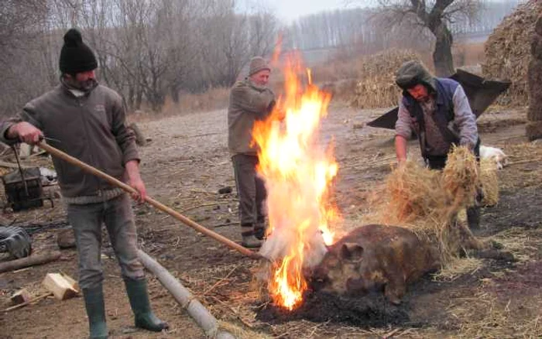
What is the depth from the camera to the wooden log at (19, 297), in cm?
592.2
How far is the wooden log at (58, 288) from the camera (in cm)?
603.9
